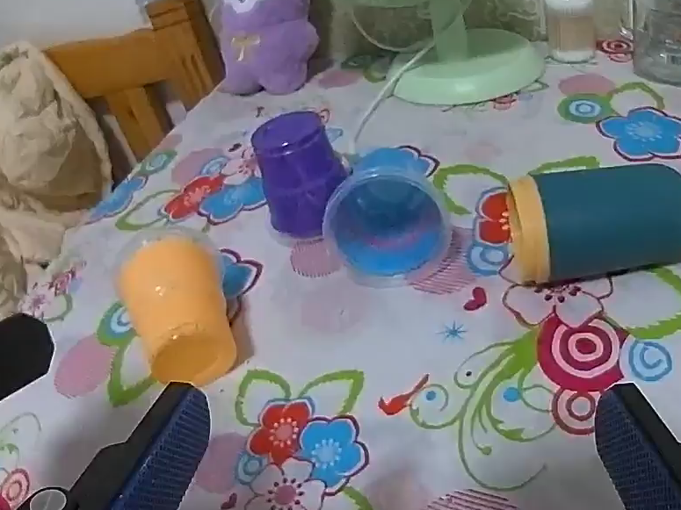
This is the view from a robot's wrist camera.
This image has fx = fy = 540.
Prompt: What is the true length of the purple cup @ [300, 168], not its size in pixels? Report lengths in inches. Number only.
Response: 3.6

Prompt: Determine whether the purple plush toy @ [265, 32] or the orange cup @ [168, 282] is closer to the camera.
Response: orange cup

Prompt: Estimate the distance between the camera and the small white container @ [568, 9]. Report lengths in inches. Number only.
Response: 20.4

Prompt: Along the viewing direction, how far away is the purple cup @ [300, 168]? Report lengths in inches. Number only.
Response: 14.3

